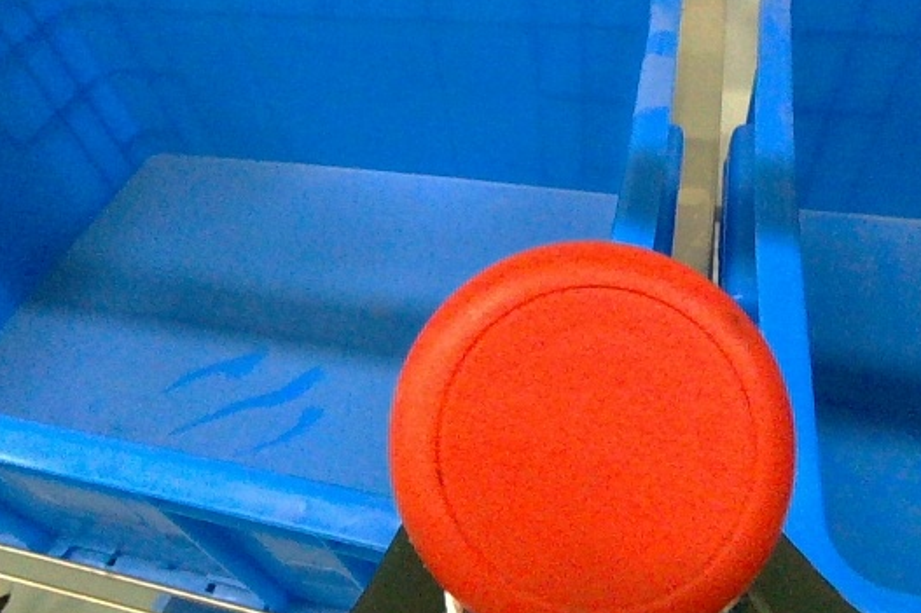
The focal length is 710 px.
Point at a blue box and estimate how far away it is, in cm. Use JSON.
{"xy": [883, 255], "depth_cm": 43.6}
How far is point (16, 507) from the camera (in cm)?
32.0
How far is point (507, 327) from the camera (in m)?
0.061
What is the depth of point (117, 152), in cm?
53.0
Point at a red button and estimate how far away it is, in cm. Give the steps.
Location: (593, 421)
Endpoints: (392, 447), (792, 447)
Size in the image = 792 - 392 = 400 px
Actual size: about 3.4 cm
Distance from the camera = focal length * actual size / size in the image = 710 * 3.4 / 400 = 6.0 cm
